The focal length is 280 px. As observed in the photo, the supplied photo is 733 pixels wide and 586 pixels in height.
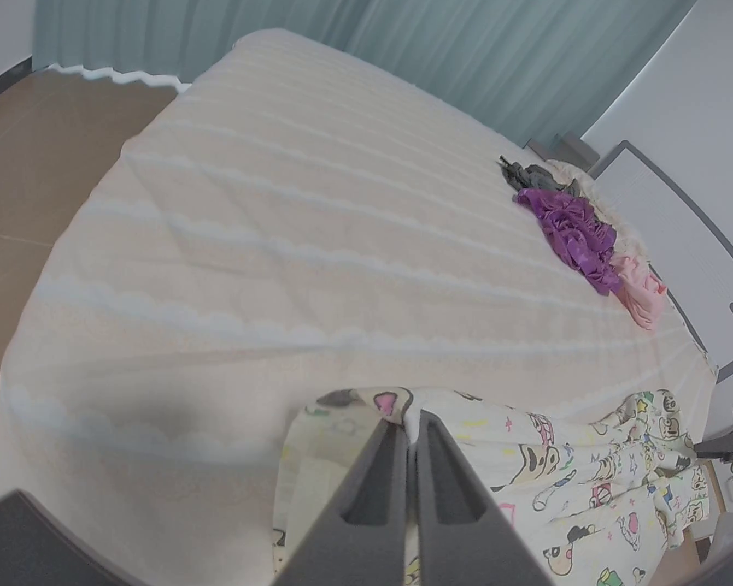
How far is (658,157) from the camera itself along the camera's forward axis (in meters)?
0.99

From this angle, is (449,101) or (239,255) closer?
(239,255)

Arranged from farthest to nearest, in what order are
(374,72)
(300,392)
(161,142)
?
(374,72) → (161,142) → (300,392)

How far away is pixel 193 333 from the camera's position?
0.533 feet

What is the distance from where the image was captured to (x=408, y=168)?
0.41m

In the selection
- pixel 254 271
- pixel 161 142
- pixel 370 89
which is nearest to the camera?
pixel 254 271

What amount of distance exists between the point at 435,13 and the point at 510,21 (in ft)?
1.31

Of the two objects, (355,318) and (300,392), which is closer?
(300,392)

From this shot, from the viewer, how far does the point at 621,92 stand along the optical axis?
1.15 metres

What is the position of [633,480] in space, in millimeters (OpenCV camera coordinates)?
(270, 211, 189)

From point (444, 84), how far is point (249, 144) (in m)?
1.35

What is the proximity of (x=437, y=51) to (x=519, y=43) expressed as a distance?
0.46 metres

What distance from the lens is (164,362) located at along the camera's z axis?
14.6 cm

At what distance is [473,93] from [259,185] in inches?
59.45

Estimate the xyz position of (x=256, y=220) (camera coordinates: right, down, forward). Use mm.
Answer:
(-94, -60, 232)

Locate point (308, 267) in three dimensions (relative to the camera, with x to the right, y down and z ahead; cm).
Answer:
(-4.7, -2.0, 22.6)

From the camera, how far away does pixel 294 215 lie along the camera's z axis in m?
0.25

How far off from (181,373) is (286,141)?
28.8 cm

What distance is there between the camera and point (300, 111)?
1.264ft

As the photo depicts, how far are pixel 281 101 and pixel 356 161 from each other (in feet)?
0.57

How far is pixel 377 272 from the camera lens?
253 millimetres

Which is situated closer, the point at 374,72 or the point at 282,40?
the point at 282,40

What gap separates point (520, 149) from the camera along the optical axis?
113.5cm
